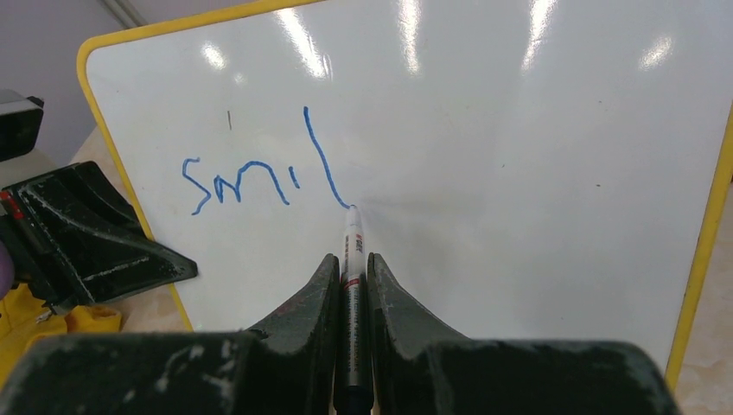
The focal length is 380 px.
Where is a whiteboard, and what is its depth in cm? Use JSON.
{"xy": [515, 120], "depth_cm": 17.9}
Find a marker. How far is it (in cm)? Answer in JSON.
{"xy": [352, 385], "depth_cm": 8.8}
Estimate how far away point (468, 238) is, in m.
0.21
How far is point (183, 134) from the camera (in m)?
0.23
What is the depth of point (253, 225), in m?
0.25
